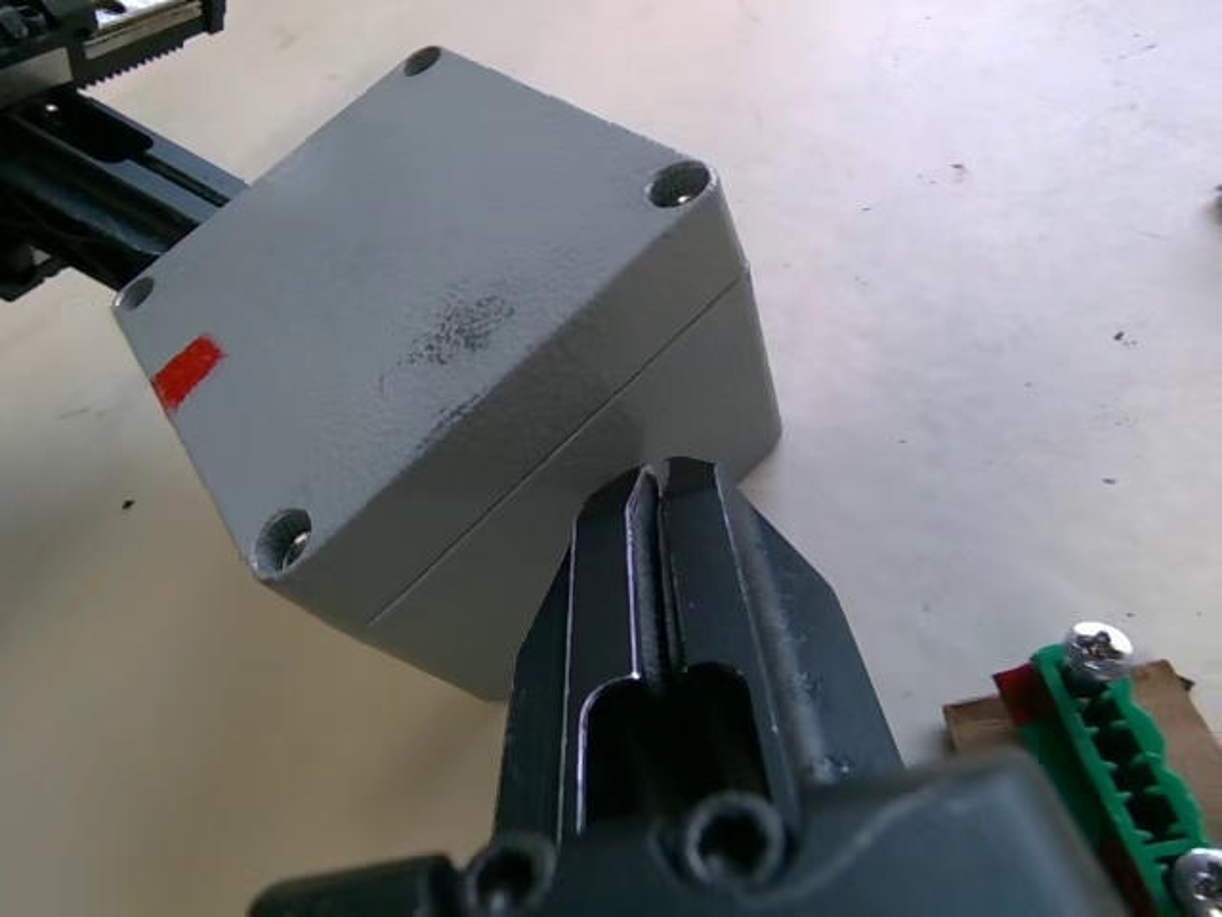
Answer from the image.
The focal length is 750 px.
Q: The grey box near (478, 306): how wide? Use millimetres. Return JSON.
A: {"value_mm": 68}
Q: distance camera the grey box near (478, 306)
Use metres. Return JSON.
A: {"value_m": 0.091}
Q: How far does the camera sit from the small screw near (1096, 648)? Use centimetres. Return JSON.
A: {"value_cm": 9.4}
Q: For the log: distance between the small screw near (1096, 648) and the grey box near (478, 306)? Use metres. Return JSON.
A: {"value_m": 0.089}
